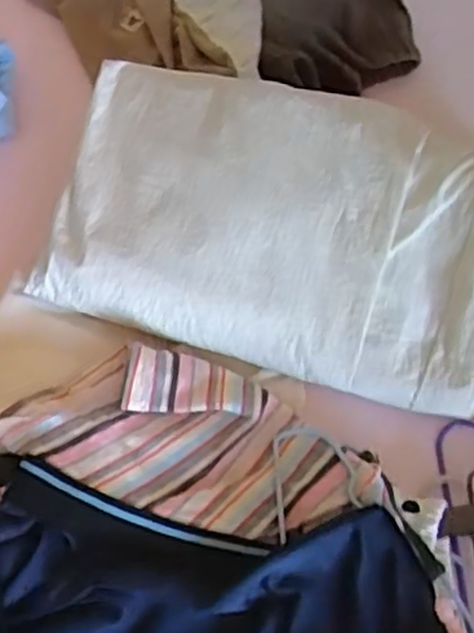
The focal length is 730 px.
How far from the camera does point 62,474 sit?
1.448 ft

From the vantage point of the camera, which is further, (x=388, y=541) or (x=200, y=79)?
(x=200, y=79)

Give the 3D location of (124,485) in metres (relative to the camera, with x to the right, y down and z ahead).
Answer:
(-0.070, 0.105, 0.455)

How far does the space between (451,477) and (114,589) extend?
0.23 meters

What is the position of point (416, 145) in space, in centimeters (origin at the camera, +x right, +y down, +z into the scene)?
(12.7, -12.1, 51.2)

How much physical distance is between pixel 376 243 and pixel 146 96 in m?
0.20

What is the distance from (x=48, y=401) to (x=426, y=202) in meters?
0.29

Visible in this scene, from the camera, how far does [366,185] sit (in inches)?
19.87

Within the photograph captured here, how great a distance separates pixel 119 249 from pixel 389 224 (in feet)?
0.60

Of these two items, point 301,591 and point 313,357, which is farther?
point 313,357

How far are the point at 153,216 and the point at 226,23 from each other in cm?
20.9

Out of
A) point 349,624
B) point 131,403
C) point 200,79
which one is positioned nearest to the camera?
point 349,624

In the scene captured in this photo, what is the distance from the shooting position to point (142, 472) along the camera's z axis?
1.519 ft

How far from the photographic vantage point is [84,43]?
649mm

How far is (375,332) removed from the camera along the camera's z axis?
489 mm

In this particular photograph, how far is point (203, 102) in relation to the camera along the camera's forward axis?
1.735 feet

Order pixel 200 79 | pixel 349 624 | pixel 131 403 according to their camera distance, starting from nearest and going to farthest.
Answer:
pixel 349 624
pixel 131 403
pixel 200 79

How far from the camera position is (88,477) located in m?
0.44

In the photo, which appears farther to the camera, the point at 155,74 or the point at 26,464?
the point at 155,74

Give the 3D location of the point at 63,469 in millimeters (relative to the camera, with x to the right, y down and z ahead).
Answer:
(-105, 93, 443)

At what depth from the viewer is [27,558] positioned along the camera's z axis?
1.398ft

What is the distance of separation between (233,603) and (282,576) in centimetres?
3.2

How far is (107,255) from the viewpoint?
1.601 ft
